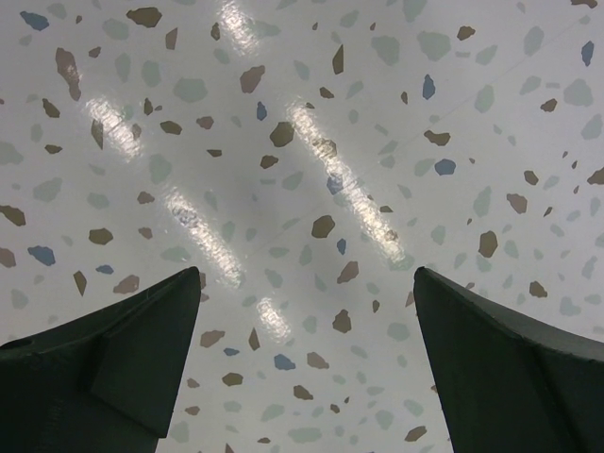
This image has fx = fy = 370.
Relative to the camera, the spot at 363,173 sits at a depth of twenty-six centimetres.
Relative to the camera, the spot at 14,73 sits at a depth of twenty-three centimetres.
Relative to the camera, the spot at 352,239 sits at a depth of twenty-seven centimetres.
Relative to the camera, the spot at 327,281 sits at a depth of twenty-eight centimetres.
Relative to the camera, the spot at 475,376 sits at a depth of ten centimetres.
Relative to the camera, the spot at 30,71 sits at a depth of twenty-three centimetres.
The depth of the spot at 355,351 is thirty centimetres.
